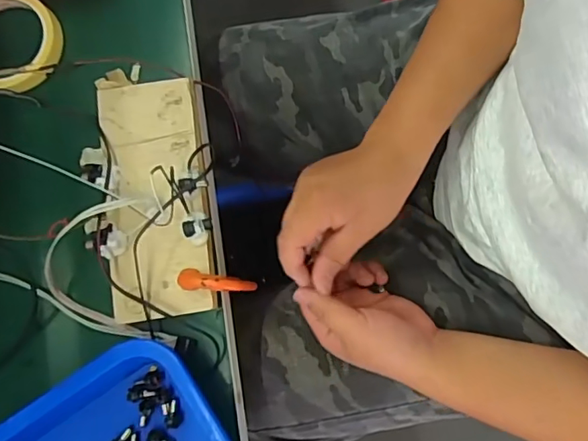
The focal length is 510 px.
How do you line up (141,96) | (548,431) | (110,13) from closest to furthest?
(548,431) < (141,96) < (110,13)

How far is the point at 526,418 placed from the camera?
1.349 ft

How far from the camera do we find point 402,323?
16.96 inches

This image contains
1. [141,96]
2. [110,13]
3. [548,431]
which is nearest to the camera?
[548,431]

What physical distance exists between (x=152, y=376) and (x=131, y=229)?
120mm

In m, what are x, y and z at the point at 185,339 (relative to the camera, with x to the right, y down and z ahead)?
(-0.085, 0.096, 0.440)

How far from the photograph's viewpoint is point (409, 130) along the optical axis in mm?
433

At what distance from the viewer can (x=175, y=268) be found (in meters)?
0.43

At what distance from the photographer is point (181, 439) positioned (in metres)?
0.43

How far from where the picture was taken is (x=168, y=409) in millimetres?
432

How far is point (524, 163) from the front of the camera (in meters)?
0.38

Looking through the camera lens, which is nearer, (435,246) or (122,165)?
(122,165)

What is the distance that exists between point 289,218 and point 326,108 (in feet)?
0.56

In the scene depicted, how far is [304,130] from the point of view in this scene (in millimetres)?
539

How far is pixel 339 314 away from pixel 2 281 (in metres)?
0.29

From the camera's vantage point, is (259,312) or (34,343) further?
(259,312)

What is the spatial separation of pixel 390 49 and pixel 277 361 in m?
0.33

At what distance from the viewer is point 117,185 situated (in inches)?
17.80

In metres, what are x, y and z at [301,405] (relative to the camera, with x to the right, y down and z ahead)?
(0.011, 0.171, 0.489)

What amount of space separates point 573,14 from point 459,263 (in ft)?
0.93

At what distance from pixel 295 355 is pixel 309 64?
289 millimetres

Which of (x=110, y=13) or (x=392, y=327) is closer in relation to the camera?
(x=392, y=327)

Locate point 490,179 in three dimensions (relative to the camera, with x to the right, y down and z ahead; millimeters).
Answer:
(176, -36, 430)
